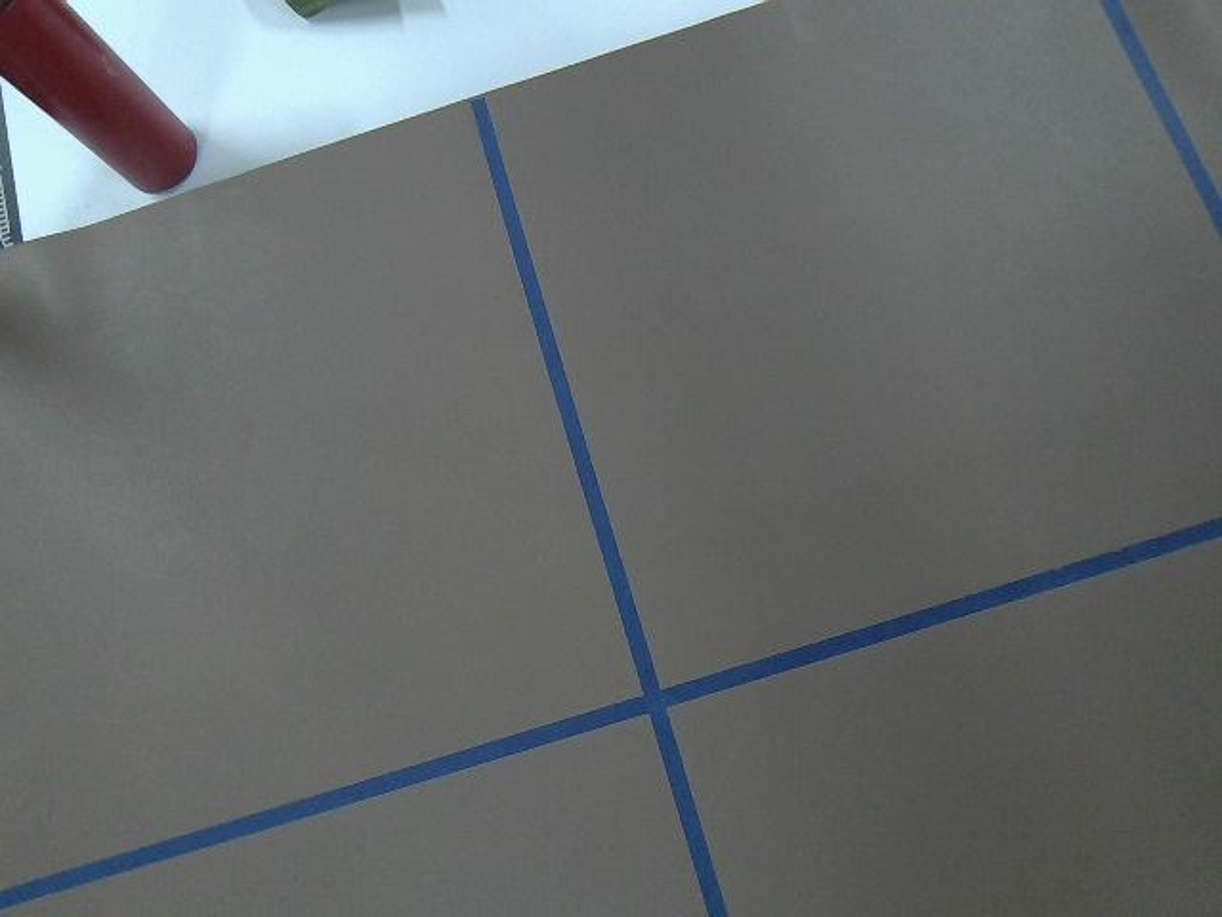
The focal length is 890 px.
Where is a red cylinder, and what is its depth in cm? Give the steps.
Location: (96, 98)
Opposite edges: (60, 123), (120, 62)
Apparent size = √((120 - 60)² + (123 - 62)²) = 86 px
Actual size ≈ 6.0 cm
Depth = focal length × actual size / apparent size = 890 × 6.0 / 86 = 62.1 cm
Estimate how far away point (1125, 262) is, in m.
0.52
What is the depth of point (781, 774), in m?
0.48
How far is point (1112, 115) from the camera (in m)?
0.54
